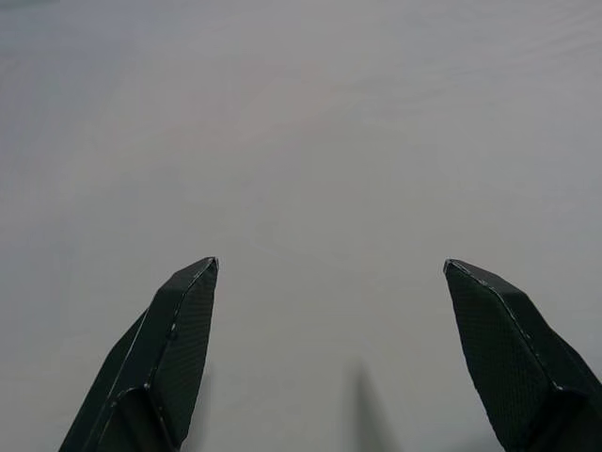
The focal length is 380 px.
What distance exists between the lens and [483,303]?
85mm

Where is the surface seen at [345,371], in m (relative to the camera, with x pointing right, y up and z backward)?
(0.019, -0.063, -0.159)

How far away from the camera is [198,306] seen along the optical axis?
0.088 m

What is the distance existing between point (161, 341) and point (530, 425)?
6.9 centimetres

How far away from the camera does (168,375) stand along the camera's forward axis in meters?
0.070

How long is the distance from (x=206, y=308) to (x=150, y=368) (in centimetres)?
3.0

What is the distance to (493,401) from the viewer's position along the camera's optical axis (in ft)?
0.264

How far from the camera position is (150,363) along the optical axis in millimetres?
66

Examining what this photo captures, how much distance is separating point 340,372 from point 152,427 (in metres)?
0.105

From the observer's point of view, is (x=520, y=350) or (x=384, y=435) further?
(x=384, y=435)

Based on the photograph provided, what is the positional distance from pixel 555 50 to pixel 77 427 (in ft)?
1.501

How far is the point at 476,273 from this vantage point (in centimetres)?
9.2

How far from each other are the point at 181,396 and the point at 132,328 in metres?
0.017

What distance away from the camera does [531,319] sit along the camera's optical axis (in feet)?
0.245

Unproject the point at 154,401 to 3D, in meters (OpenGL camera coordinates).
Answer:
(-0.025, -0.031, -0.065)

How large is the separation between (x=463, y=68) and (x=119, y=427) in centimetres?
38.8

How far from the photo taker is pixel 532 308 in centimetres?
7.7

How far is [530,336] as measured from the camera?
0.233 feet

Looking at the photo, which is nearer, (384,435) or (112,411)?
(112,411)

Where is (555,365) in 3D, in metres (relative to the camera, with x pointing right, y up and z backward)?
(0.044, -0.025, -0.066)
